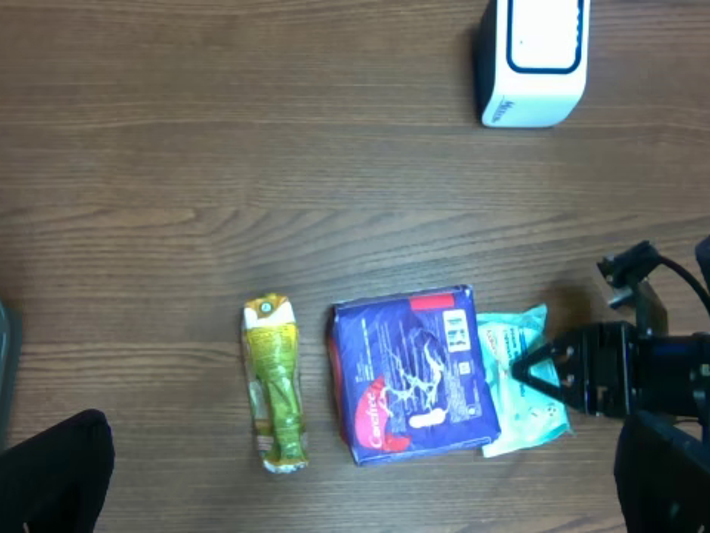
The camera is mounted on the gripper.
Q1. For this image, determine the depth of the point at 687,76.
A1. 0.529 meters.

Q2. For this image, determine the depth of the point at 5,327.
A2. 0.384 meters.

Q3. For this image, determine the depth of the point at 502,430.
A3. 0.410 meters.

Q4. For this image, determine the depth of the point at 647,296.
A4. 0.364 meters.

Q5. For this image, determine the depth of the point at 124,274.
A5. 0.431 meters.

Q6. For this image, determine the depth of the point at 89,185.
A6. 0.443 meters.

